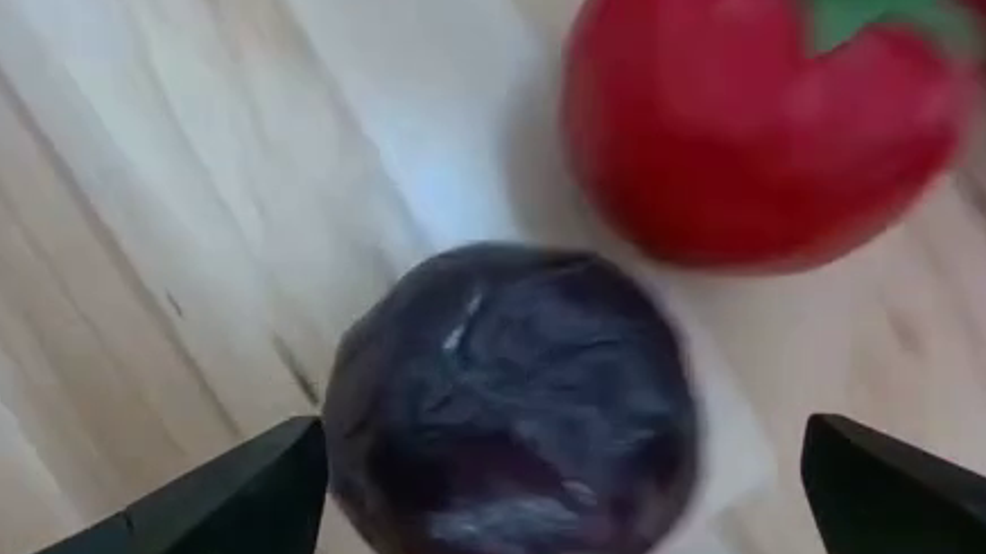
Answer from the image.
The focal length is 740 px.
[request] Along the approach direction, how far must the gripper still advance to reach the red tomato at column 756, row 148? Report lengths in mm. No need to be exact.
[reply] 15 millimetres
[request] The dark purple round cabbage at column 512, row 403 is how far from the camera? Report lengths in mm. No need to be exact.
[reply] 107 millimetres
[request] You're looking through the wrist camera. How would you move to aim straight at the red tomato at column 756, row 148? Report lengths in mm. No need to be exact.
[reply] 28 millimetres to the right, then 42 millimetres up
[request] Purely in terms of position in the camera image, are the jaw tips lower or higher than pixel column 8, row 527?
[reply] higher
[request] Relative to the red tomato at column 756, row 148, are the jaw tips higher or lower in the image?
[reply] lower
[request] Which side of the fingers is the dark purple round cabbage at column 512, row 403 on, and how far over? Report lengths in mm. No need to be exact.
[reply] 8 millimetres to the left
